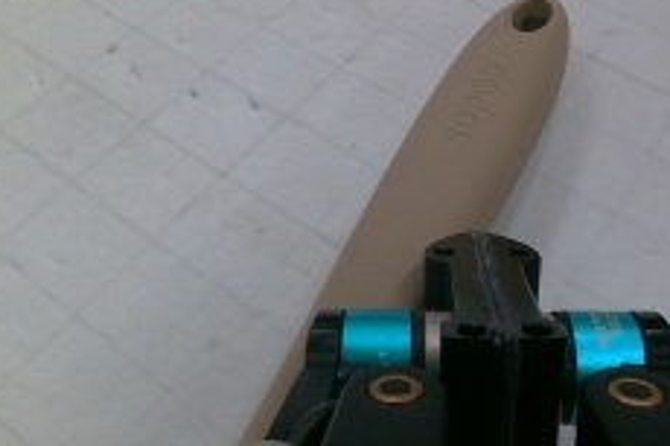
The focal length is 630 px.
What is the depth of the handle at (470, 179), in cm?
10.9
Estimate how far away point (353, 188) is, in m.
0.130
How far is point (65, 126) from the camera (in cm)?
13.5
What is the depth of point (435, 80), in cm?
14.6
